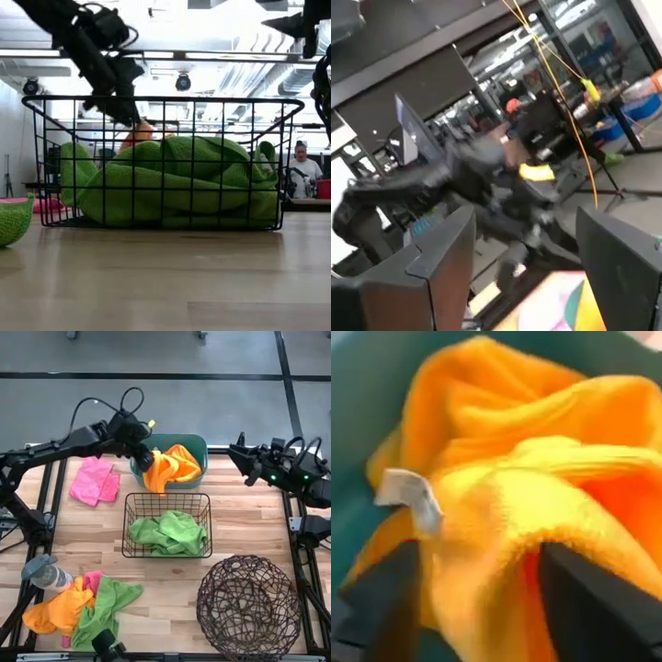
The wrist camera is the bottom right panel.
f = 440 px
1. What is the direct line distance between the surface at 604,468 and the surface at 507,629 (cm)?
Around 7.0 cm, point to point.
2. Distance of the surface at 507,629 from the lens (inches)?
Looks like 4.2 in.
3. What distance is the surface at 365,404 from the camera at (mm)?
Somewhere near 233 mm.
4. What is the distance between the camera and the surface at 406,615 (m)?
0.081 m or so.
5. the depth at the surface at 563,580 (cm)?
About 9.1 cm from the camera.
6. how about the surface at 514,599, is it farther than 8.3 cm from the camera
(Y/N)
Y
